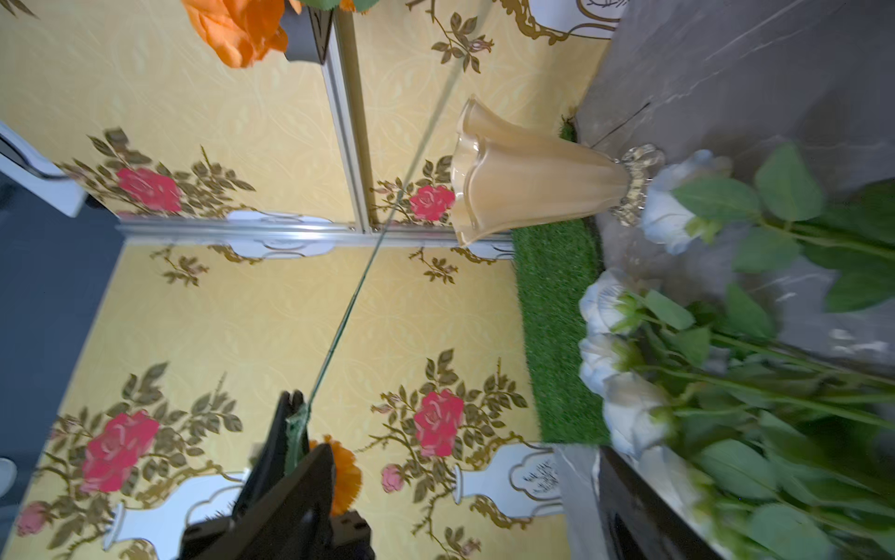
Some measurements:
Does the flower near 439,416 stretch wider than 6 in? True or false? False.
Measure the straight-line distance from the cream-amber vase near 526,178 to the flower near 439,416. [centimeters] Estimated: 54.2 cm.
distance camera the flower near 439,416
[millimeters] That's 691 mm.
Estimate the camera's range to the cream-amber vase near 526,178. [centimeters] I'd estimate 31.3 cm.
